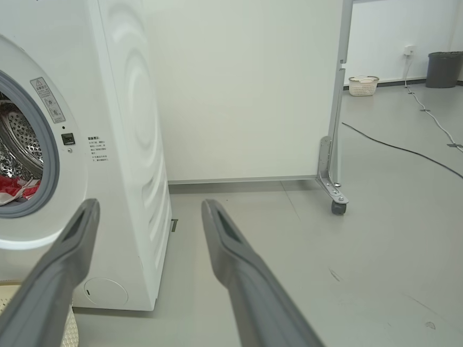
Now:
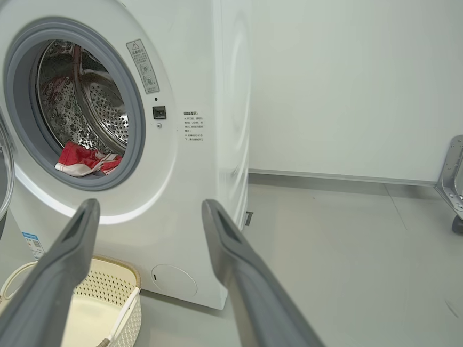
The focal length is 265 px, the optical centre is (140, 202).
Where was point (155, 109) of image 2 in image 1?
[64, 136]
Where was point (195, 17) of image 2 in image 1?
[84, 60]
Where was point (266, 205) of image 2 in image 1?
[189, 211]
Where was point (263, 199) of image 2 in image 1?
[186, 206]
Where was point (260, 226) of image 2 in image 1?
[185, 231]
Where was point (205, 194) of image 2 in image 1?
[118, 208]
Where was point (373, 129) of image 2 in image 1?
[262, 138]
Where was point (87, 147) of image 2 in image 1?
[10, 175]
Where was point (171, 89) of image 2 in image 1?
[74, 118]
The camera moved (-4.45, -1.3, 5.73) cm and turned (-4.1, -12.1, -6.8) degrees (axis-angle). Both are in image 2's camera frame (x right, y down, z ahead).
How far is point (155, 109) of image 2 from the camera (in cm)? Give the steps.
In image 1: (64, 136)
Lens distortion: small
Corrected for the turn = (64, 136) rotated by (4.1, 12.1, 6.8) degrees = (130, 113)
Disparity in x = 130 - 155 = -25 px
Pixels from centre = 130 - 140 = -10 px
Depth = (focal length * move right - pixels from centre * move ahead) / disparity = (265 * (-4.45) - (-10) * 5.73) / (-25) = (-1179.25 - (-57.3)) / (-25) = -1121.95 / (-25) = 44.9 cm
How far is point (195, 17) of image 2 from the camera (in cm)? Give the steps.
In image 1: (84, 60)
Lens distortion: small
Corrected for the turn = (84, 60) rotated by (4.1, 12.1, 6.8) degrees = (158, 35)
Disparity in x = 158 - 195 = -37 px
Pixels from centre = 158 - 140 = 18 px
Depth = (focal length * move right - pixels from centre * move ahead) / disparity = (265 * (-4.45) - 18 * 5.73) / (-37) = (-1179.25 - 103.14) / (-37) = -1282.39 / (-37) = 34.7 cm
